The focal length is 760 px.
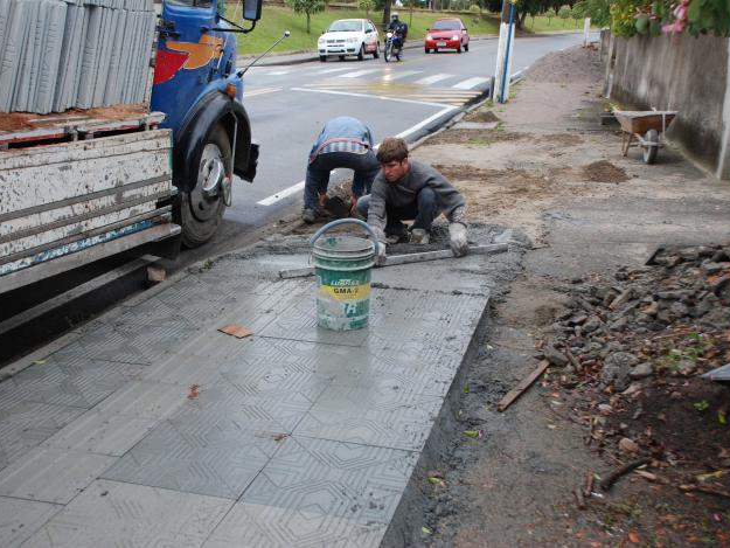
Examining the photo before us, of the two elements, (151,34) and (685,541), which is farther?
(151,34)

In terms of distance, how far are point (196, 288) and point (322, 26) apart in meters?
43.3

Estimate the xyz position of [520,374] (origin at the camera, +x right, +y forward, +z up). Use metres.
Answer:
(0.94, 4.65, -0.61)

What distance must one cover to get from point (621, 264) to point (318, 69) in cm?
2203

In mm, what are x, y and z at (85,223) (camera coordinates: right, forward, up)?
(-1779, 4874, 320)

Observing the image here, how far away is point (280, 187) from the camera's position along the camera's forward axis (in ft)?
31.7

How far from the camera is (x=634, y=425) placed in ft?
13.2

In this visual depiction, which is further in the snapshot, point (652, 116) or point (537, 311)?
point (652, 116)

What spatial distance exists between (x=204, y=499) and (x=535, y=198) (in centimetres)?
676

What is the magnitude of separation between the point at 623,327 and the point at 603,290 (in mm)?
841

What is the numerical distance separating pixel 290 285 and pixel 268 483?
2.66 m

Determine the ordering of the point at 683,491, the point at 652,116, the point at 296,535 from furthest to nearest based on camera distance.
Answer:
the point at 652,116 → the point at 683,491 → the point at 296,535

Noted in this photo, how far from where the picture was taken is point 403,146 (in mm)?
5985

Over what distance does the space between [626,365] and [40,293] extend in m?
4.01

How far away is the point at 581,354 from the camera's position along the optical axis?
4.83 m

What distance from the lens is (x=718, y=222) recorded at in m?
7.87

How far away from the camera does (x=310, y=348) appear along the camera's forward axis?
4.68 m

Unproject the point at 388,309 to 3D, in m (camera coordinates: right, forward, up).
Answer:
(0.16, 5.34, -0.24)

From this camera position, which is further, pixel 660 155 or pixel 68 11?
pixel 660 155

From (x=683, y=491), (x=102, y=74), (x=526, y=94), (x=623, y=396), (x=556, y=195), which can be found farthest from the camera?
(x=526, y=94)

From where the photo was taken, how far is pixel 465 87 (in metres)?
22.6

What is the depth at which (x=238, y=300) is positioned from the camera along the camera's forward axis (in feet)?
18.1

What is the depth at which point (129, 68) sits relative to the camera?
5.43 meters
